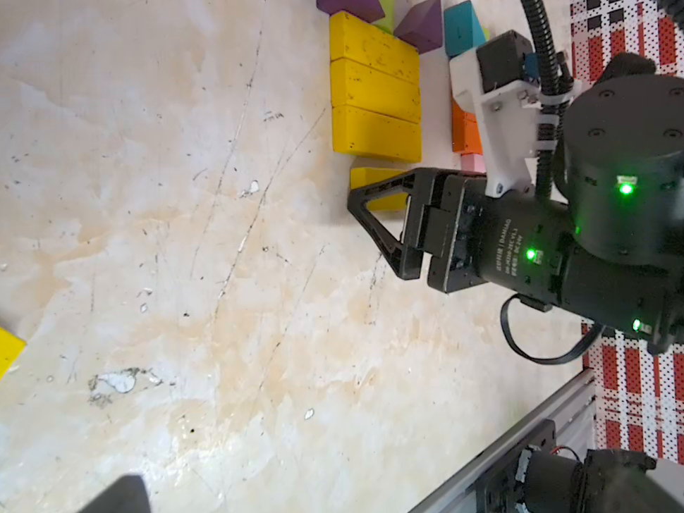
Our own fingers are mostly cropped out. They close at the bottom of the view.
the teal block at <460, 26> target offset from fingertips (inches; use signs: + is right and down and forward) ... (3, -2, 16)
